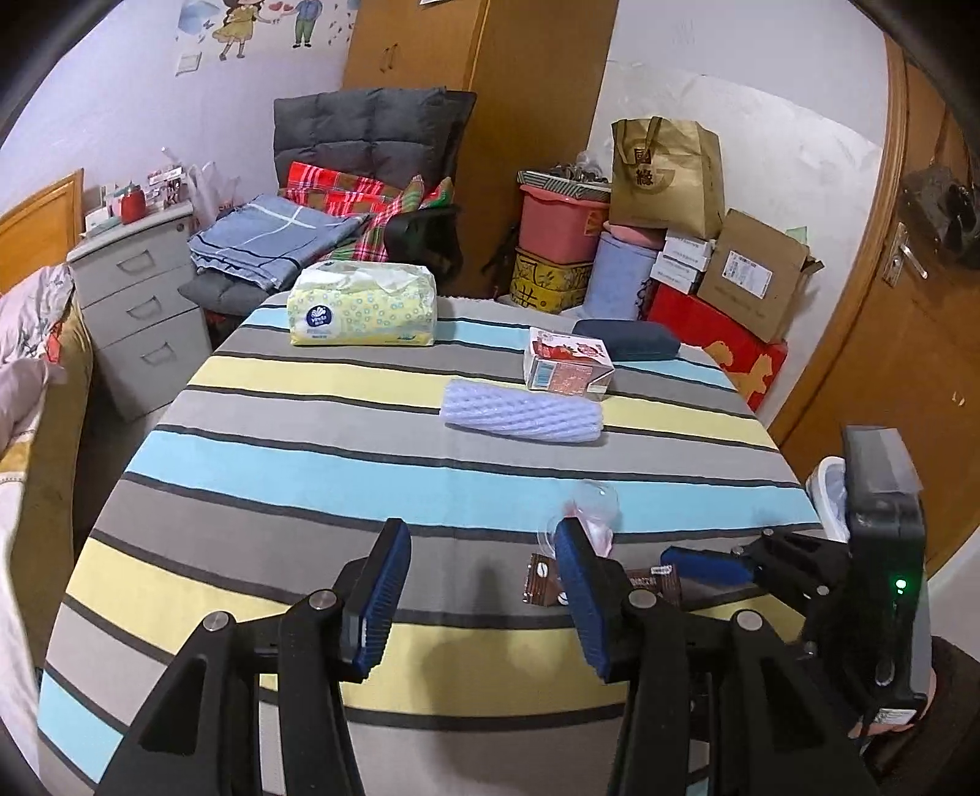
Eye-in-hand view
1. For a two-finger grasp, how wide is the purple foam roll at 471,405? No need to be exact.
~3 centimetres.
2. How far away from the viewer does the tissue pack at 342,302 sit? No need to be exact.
~28 centimetres.
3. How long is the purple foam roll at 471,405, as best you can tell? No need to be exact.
~11 centimetres.
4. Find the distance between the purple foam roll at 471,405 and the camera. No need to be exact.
~24 centimetres.
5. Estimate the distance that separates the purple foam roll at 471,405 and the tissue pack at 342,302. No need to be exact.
~15 centimetres.
